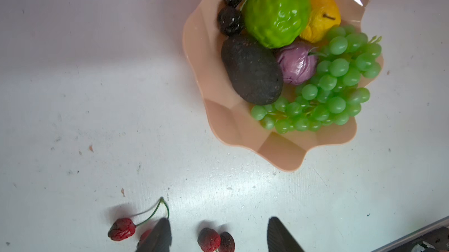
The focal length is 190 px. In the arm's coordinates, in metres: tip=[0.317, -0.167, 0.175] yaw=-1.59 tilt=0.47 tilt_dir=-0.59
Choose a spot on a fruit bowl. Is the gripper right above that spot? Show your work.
Fruit bowl: pixel (280, 150)
Going straight down, the gripper lands at: (183, 154)
Gap right in the image ~ 0.113 m
Gap up in the image ~ 0.010 m
Image right, in the arm's axes = (cos(yaw), sin(yaw)) = (cos(-1.59), sin(-1.59)) = (-0.019, -1.000)
Image up, in the arm's axes = (-sin(yaw), cos(yaw)) = (1.000, -0.019)
Move = gap right * image right + gap up * image up = 0.113 * (-0.019, -1.000) + 0.010 * (1.000, -0.019) = (0.008, -0.113) m
Target = tip + move = (0.317, -0.167) + (0.008, -0.113) = (0.325, -0.280) m
Distance to move = sqrt(0.008**2 + (-0.113)**2) = 0.113 m
Lined up (within 0.02 m)? 0.113 >= 0.02, so no
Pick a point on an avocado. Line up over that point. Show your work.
Avocado: pixel (253, 71)
Going straight down, the gripper lands at: (183, 154)
Gap right in the image ~ 0.069 m
Gap up in the image ~ 0.097 m
Image right, in the arm's axes = (cos(yaw), sin(yaw)) = (cos(-1.59), sin(-1.59)) = (-0.019, -1.000)
Image up, in the arm's axes = (-sin(yaw), cos(yaw)) = (1.000, -0.019)
Move = gap right * image right + gap up * image up = 0.069 * (-0.019, -1.000) + 0.097 * (1.000, -0.019) = (0.096, -0.071) m
Target = tip + move = (0.317, -0.167) + (0.096, -0.071) = (0.413, -0.238) m
Distance to move = sqrt(0.096**2 + (-0.071)**2) = 0.119 m
Already lined up (within 0.02 m)? 0.119 >= 0.02, so no
